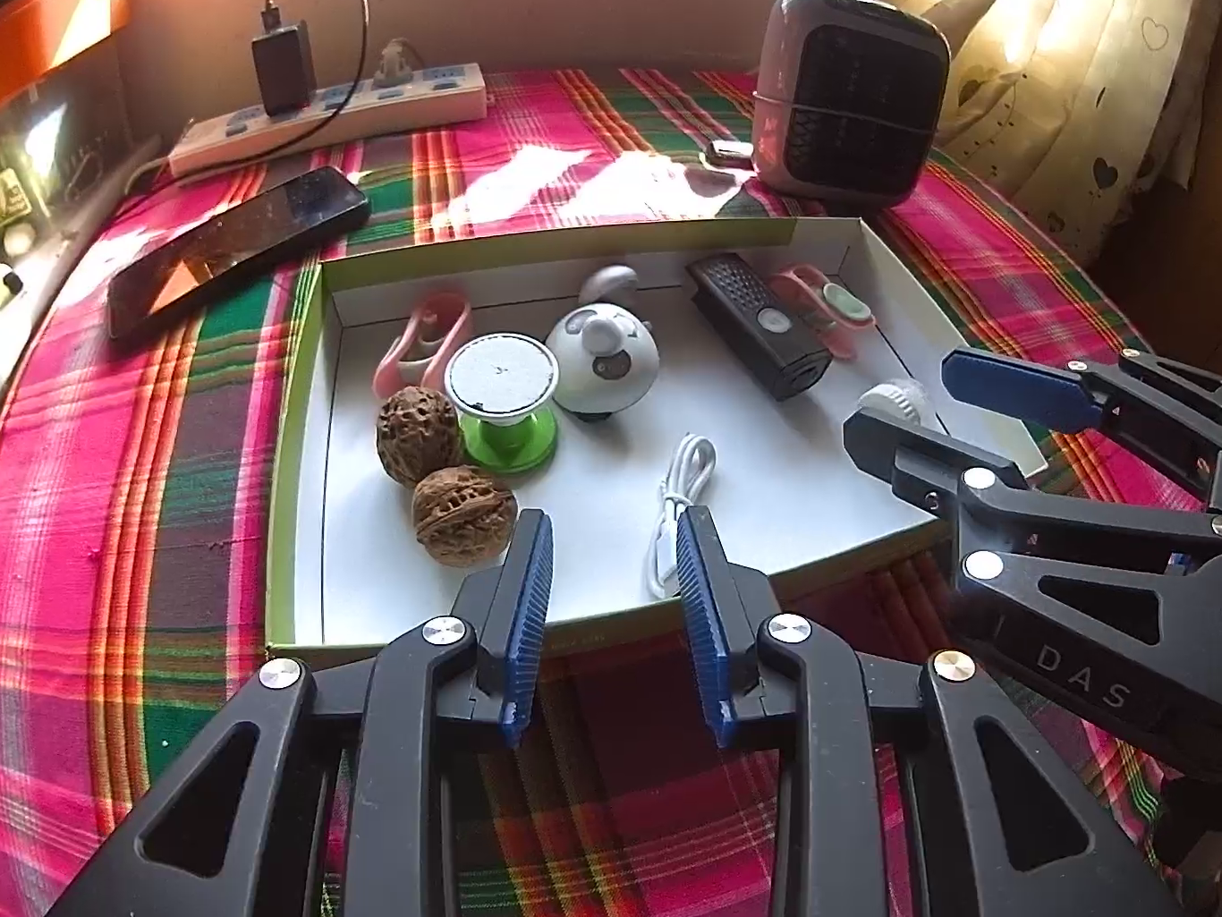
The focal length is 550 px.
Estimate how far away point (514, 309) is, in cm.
22.1
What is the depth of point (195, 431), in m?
0.171
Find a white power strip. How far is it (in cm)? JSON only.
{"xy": [440, 96], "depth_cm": 33.6}
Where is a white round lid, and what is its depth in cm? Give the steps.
Location: (500, 375)
Opposite edges: (445, 377), (557, 377)
Apparent span = 557 - 445 = 112 px
Physical span ≈ 3.3 cm
Distance from the camera = focal length × physical span / apparent span = 550 × 3.3 / 112 = 16.2 cm
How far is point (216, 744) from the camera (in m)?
0.048
